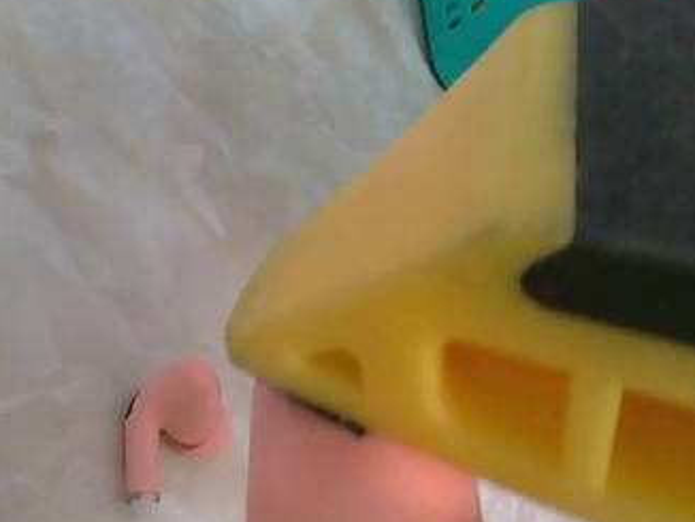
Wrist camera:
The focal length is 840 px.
In the real scene, the spot at column 278, row 405 and the spot at column 625, row 180 are separated by 3.8 centimetres, point to point.
In the real scene, the spot at column 26, row 175 and the spot at column 295, row 457 are separated by 12.3 centimetres, point to point.
In the real scene, the spot at column 382, row 356 and the spot at column 30, row 141 are separated by 13.7 centimetres, point to point.
Comparing the spot at column 278, row 405 with the spot at column 625, row 180, the object at greater depth is the spot at column 278, row 405.
The depth of the spot at column 382, row 356 is 6.1 centimetres.
The distance from the camera to the spot at column 30, row 141 is 17.7 centimetres.
Along the camera's viewing axis, the spot at column 271, row 471 is 7.2 centimetres out.
